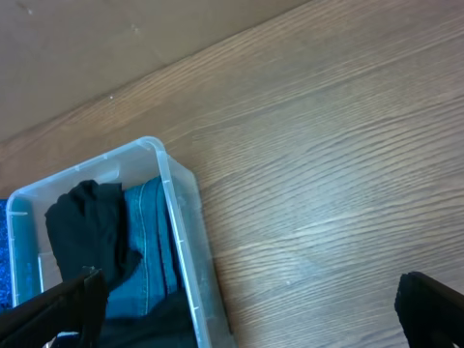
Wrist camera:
my fingertips and the container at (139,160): how far apart in mm? Roughly is fine. Return JSON. -> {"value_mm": 410}
In order to align with the black garment at (87,216), should the arm translate left or right? Return JSON. -> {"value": "left"}
Fingertips: closer than 200 millimeters to the blue cloth at (154,281)? Return JSON. -> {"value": false}
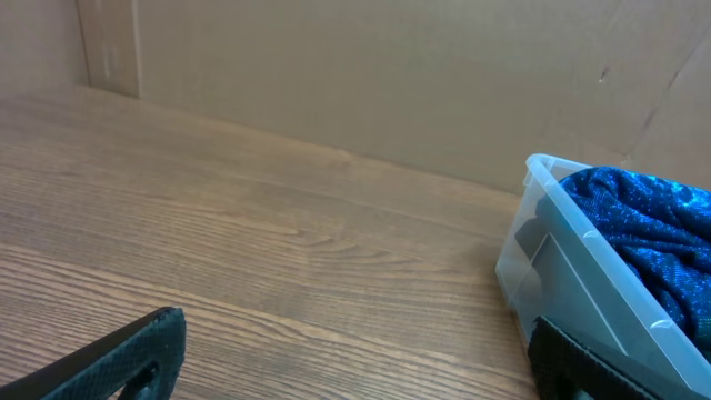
my fingertips and the blue cloth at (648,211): how far apart in mm? Roughly is fine. Return JSON. -> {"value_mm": 292}
In order to align with the container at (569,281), should the arm translate left or right? Return JSON. -> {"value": "right"}
